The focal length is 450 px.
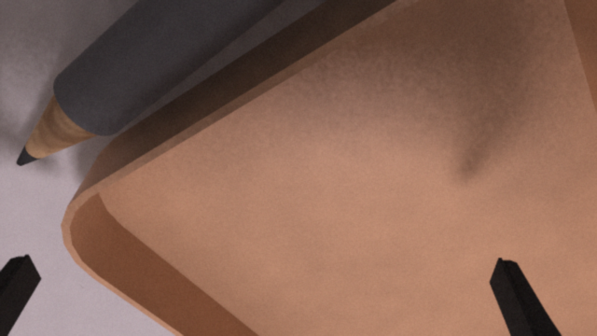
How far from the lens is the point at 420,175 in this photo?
0.124 metres

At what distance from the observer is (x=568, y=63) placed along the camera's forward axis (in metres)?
0.104

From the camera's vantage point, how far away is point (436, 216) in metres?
0.134

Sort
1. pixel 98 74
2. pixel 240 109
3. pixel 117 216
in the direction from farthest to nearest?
1. pixel 117 216
2. pixel 240 109
3. pixel 98 74

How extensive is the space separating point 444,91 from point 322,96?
0.097ft

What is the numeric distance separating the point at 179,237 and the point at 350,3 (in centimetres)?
8.8

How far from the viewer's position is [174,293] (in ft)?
0.472

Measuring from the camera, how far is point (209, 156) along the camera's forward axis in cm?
12.1

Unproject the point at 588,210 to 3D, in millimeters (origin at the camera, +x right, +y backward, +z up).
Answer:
(85, -132, -12)

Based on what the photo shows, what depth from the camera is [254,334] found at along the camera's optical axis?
17.1 centimetres

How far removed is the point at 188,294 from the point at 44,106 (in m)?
0.073

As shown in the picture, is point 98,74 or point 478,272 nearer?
point 98,74

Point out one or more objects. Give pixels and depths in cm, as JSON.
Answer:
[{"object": "marker", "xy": [136, 67], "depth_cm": 8.9}, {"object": "tray", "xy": [362, 177], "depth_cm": 12.5}]

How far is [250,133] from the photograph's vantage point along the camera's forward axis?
116mm

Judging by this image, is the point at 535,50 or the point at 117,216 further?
the point at 117,216

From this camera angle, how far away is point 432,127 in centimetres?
11.5

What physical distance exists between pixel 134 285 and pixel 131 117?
56 mm

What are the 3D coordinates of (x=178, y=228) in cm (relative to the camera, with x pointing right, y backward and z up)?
(-3.7, -13.8, -1.8)
